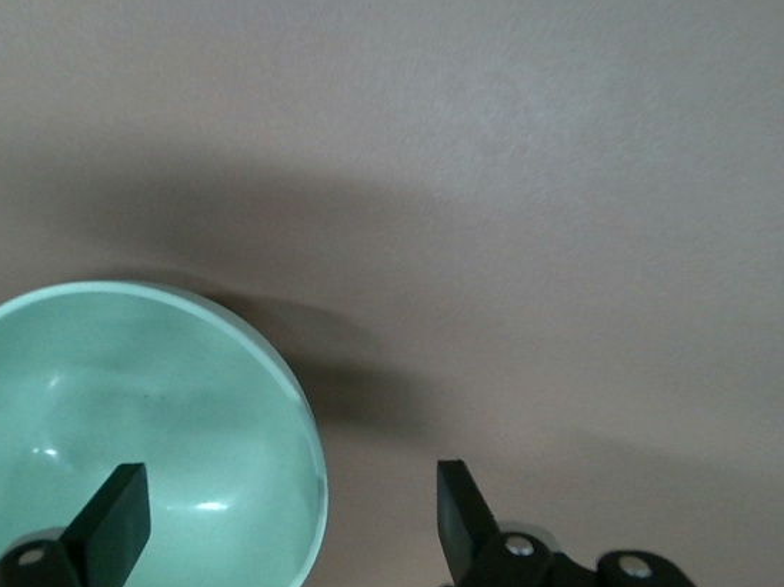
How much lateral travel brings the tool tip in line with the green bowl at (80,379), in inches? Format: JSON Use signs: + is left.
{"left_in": 3.4}
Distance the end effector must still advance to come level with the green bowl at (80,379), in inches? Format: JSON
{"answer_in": 2.1}
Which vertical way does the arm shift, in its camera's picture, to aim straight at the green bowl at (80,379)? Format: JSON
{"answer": "up"}
